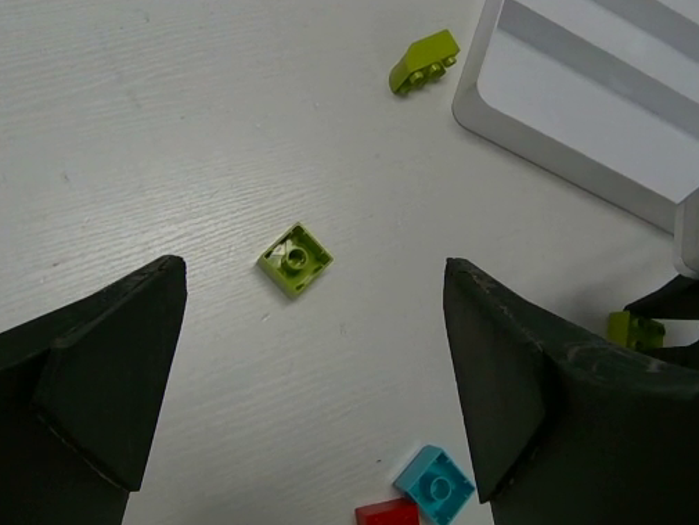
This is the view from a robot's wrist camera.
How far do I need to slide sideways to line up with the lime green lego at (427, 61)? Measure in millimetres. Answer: Right: 70 millimetres.
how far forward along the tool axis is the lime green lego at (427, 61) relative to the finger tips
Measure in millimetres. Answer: 236 millimetres.
